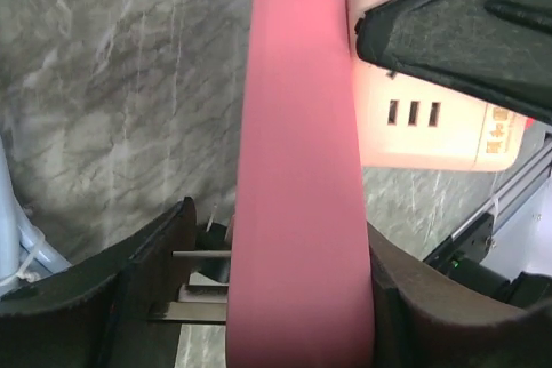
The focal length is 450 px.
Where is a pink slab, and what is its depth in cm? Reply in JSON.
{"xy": [300, 297], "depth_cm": 9.2}
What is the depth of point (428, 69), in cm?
12.4
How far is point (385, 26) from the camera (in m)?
0.122
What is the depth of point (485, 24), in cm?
11.7
